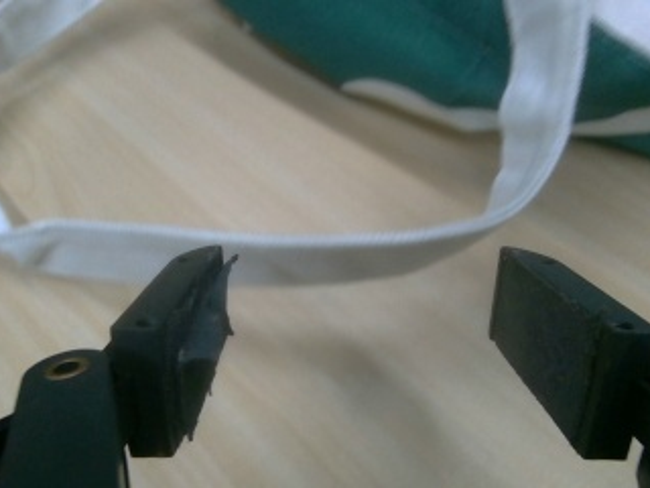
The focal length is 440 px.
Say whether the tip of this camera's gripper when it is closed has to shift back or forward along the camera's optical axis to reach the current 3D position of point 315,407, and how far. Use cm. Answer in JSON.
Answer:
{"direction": "forward", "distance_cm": 2.9}

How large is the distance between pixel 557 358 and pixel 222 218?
0.447ft

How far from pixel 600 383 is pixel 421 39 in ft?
0.492

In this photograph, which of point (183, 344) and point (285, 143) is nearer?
point (183, 344)

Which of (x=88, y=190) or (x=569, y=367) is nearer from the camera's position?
(x=569, y=367)

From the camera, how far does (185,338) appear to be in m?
0.073

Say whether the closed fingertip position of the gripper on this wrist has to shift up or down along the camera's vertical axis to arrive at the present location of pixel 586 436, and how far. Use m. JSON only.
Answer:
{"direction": "down", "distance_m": 0.025}

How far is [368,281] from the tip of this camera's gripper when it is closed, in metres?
0.054

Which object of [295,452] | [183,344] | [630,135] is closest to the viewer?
[183,344]

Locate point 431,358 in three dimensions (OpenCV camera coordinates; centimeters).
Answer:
(3.6, 3.9, 15.0)

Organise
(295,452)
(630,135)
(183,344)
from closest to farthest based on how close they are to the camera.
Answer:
(183,344) < (295,452) < (630,135)

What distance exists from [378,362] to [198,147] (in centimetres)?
12.6

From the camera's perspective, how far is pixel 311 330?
156 millimetres

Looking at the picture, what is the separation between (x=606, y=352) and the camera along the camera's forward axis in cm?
6.8

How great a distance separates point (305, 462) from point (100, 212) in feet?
0.424

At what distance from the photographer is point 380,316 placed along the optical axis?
159 millimetres

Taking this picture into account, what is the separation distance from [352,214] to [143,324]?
12.3 cm

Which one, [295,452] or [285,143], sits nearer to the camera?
[295,452]

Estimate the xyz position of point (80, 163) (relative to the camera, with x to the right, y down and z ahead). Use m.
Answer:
(-0.111, -0.036, 0.198)

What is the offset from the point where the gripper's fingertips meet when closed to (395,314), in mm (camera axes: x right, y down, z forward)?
(18, 19, 47)

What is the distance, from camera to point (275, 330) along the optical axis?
0.512 feet

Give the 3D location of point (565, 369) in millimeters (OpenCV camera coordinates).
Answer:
(42, 22, 77)

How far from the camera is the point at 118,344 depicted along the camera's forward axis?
65mm

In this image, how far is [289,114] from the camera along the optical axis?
213 millimetres

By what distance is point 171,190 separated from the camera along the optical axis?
190 mm

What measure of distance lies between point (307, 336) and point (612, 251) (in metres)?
0.122

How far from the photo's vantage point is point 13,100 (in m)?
0.221
